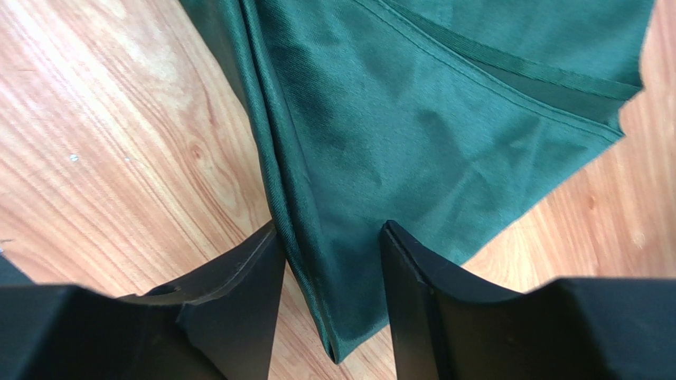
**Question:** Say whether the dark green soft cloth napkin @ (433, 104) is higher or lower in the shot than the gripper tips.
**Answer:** higher

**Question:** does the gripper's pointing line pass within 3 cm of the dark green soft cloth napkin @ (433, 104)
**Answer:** no

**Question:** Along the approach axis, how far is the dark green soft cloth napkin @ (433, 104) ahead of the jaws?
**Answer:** roughly 2.2 in

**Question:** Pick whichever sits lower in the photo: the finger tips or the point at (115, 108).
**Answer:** the finger tips

